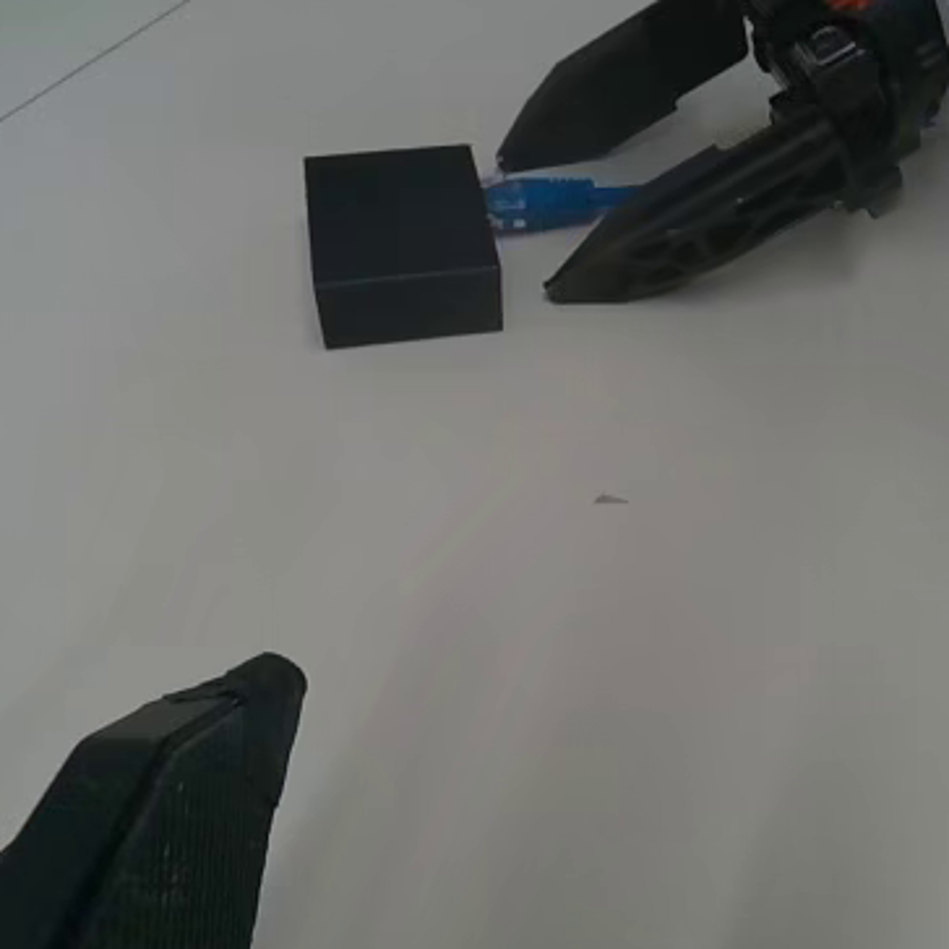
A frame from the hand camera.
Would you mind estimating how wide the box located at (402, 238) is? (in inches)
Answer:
About 1.8 inches.
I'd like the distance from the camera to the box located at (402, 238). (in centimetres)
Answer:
That's 26.4 centimetres.
